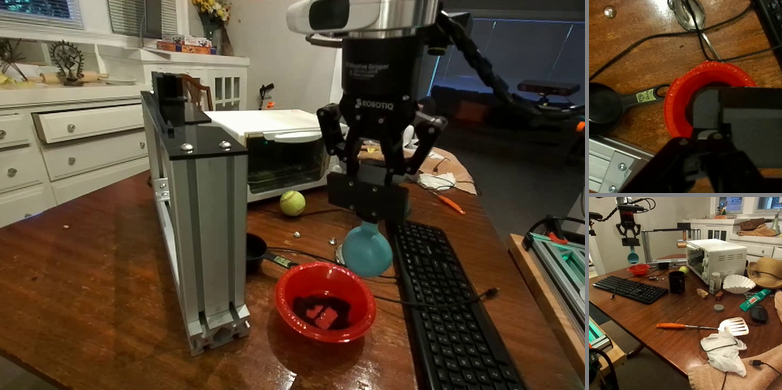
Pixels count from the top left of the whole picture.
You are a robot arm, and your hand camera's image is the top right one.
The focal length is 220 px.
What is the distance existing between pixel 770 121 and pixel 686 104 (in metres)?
0.232

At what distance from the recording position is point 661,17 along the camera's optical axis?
0.367 metres

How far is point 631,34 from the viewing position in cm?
37.4

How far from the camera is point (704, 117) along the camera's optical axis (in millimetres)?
161

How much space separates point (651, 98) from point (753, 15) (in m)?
0.209

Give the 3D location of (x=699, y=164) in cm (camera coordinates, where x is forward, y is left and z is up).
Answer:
(11.7, -0.7, -3.5)

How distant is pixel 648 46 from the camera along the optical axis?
37.5 centimetres

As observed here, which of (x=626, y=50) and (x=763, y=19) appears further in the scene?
(x=626, y=50)

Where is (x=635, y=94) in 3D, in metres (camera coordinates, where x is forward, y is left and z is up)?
(0.348, 0.073, 0.003)

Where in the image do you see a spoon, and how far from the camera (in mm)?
(697,11), 354 mm

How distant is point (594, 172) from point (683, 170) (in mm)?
297

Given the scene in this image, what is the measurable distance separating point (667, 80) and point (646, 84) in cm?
3.6

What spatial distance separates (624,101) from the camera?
1.148 feet

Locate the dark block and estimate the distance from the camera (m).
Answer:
[761, 125], 0.140 m

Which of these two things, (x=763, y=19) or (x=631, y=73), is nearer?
(x=763, y=19)

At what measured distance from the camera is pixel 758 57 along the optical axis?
36.7cm

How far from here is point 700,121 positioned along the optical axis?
0.530 feet

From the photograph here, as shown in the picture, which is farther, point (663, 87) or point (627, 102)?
point (663, 87)

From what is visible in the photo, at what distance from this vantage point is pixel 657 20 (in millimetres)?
368

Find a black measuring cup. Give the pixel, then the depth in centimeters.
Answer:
(591, 108), 39.1 centimeters
